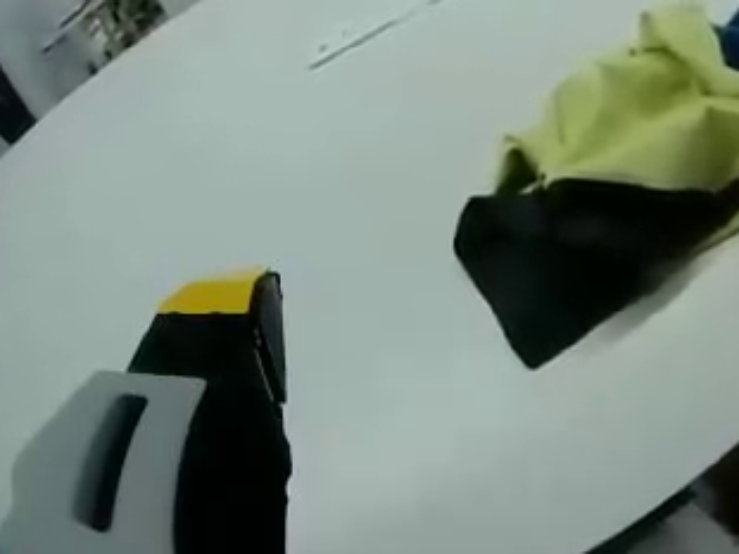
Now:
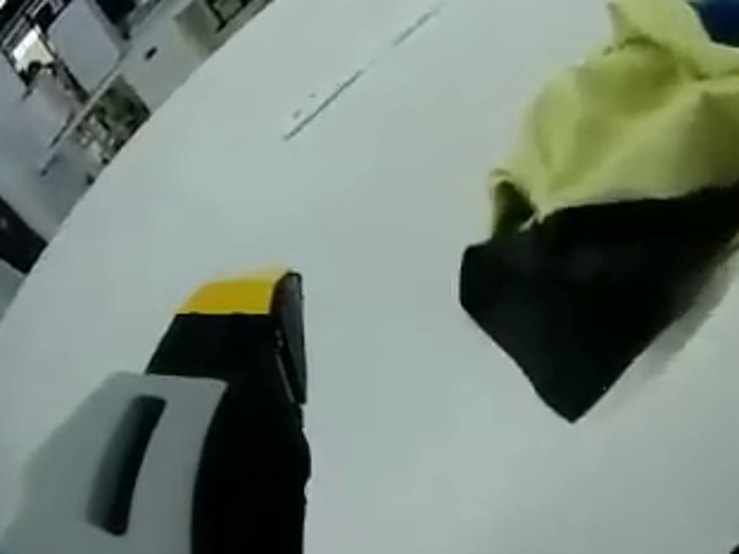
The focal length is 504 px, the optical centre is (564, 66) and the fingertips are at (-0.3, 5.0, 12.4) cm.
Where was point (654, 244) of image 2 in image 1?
[640, 227]
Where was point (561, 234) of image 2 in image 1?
[566, 201]
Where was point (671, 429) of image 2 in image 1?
[621, 392]
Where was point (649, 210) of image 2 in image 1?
[641, 196]
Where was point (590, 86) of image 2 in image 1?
[613, 82]
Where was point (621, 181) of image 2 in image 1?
[623, 167]
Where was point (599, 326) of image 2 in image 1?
[581, 289]
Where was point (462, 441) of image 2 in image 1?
[430, 371]
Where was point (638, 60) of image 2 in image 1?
[659, 68]
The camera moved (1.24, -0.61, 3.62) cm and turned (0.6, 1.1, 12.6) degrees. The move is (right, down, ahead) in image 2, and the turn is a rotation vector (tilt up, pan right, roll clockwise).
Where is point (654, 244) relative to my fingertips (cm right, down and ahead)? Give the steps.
Same point in image 1: (640, 227)
Lens distortion: too large to triangulate
Depth ≈ 23.8 cm
Right of the camera ≈ 4.5 cm
Down from the camera ≈ 8.9 cm
From the fingertips = (right, down, depth) - fingertips = (4.5, 8.9, 23.8) - (-0.3, 5.0, 12.4) = (4.8, 3.9, 11.4) cm
Between the fingers? no
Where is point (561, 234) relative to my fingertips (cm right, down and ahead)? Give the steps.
Same point in image 1: (566, 201)
Lens distortion: too large to triangulate
Depth ≈ 23.9 cm
Right of the camera ≈ -0.1 cm
Down from the camera ≈ 8.2 cm
From the fingertips = (right, down, depth) - fingertips = (-0.1, 8.2, 23.9) - (-0.3, 5.0, 12.4) = (0.2, 3.2, 11.5) cm
Between the fingers? no
